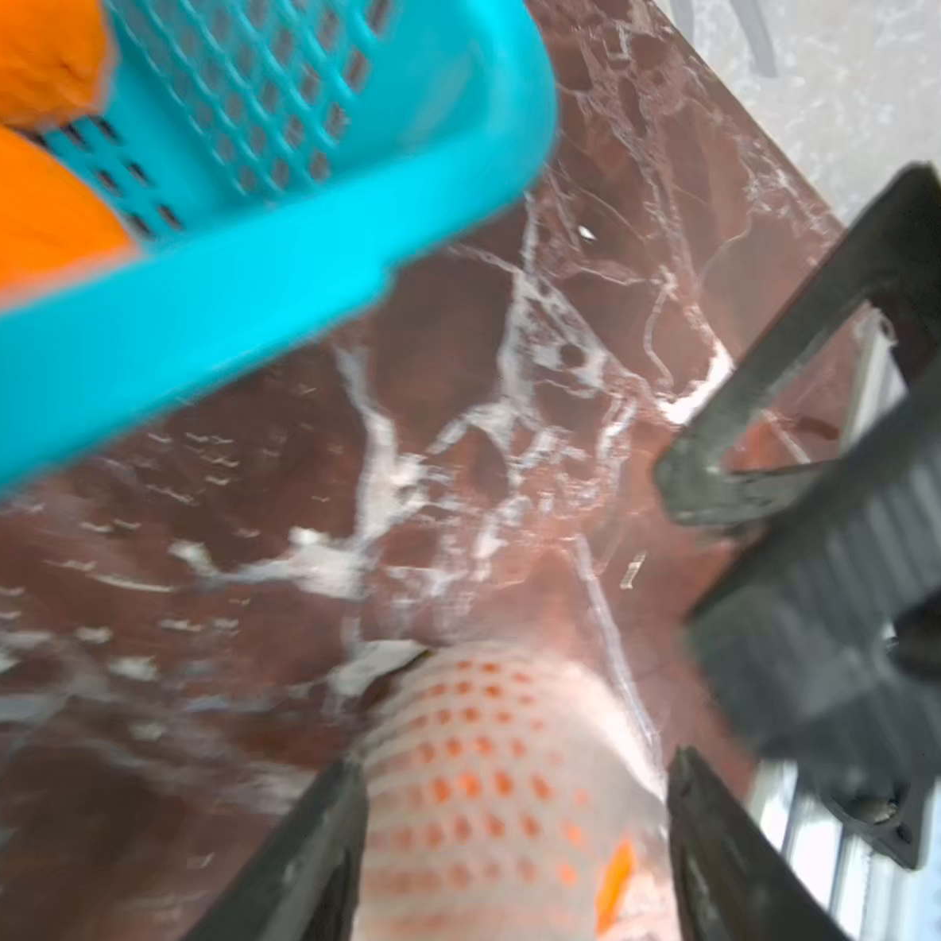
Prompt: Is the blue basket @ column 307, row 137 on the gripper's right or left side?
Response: left

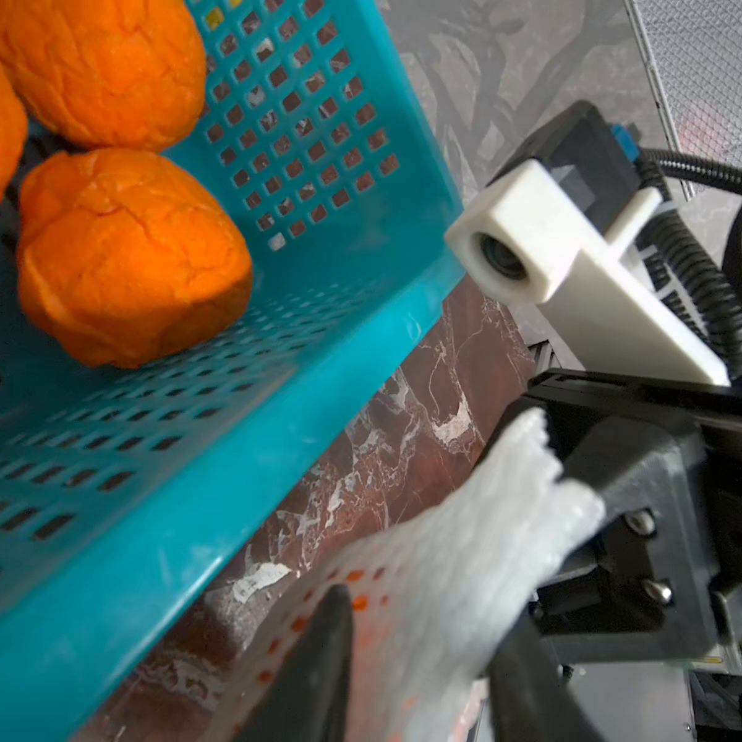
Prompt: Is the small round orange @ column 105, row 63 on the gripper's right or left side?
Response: left

